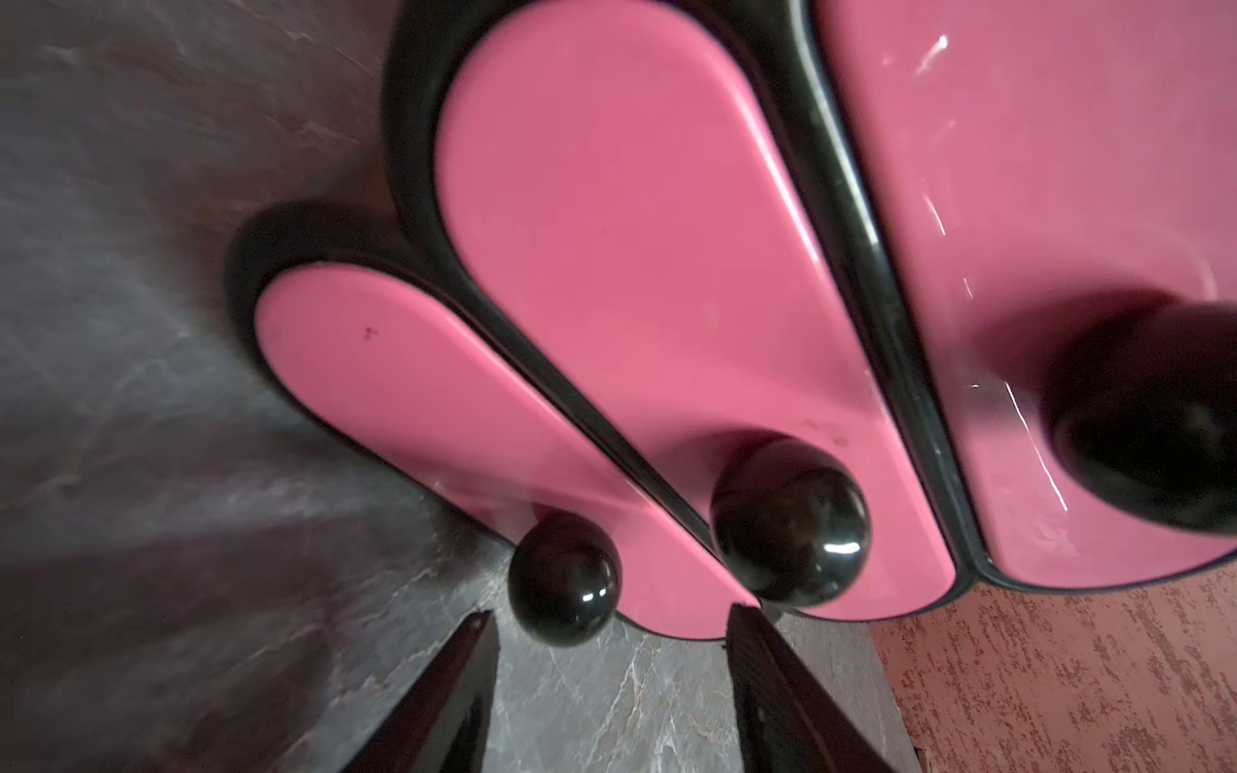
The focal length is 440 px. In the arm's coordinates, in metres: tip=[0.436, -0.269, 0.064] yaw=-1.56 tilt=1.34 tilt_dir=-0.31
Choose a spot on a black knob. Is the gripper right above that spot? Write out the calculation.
Black knob: pixel (564, 575)
Spot straight below the gripper: (614, 629)
Offset right in the image: about -0.003 m
Offset up in the image: about 0.012 m
Image right, in the arm's axes = (cos(yaw), sin(yaw)) = (cos(-1.56), sin(-1.56)) = (0.011, -1.000)
Image up, in the arm's axes = (-sin(yaw), cos(yaw)) = (1.000, 0.011)
Move = offset right * image right + offset up * image up = -0.003 * (0.011, -1.000) + 0.012 * (1.000, 0.011) = (0.012, 0.003) m
Goal = tip + move = (0.436, -0.269) + (0.012, 0.003) = (0.448, -0.266) m
Distance to move = sqrt(0.012^2 + 0.003^2) = 0.012 m
Lined up (within 0.02 m)? 0.012 < 0.02, so yes
